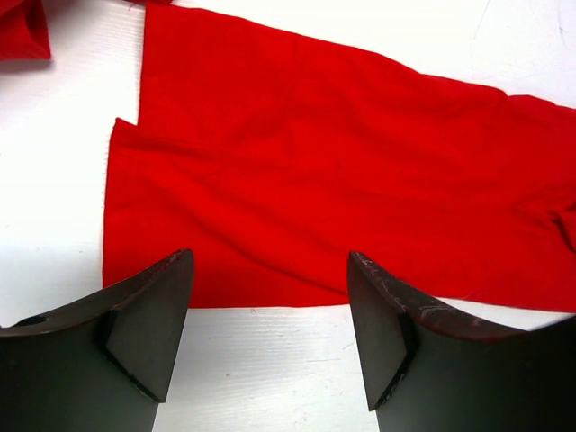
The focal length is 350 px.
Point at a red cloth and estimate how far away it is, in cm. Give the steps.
Position in the image: (283, 152)
Edge pixels: (336, 302), (359, 50)
Apparent span = √((359 − 336)² + (302 − 50)²) = 253 px
True span ≈ 21.1 cm
Distance = focal length × true span ÷ apparent span = 350 × 21.1 ÷ 253 = 29.2 cm
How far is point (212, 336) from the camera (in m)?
0.262
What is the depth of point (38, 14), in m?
0.223
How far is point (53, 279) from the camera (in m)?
0.232
